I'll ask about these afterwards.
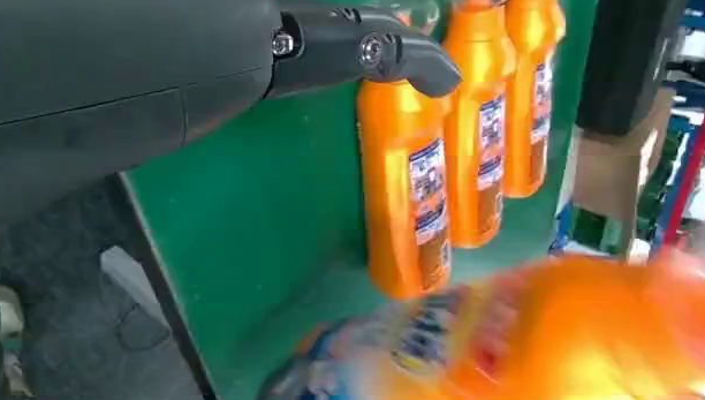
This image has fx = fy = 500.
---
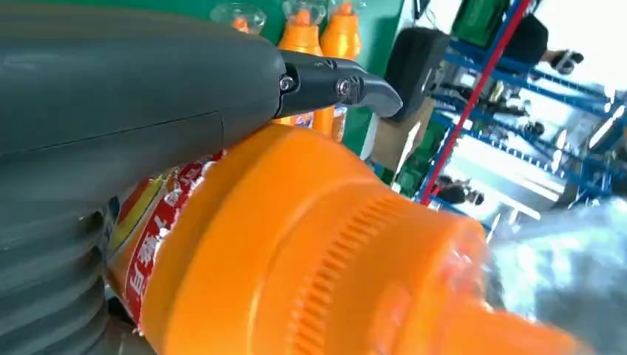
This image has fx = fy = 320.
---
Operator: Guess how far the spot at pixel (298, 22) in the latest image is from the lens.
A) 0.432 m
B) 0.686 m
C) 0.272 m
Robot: A) 0.432 m
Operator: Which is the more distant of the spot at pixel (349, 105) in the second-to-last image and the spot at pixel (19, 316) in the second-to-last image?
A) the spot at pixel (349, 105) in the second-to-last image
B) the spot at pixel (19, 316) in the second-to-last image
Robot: B) the spot at pixel (19, 316) in the second-to-last image
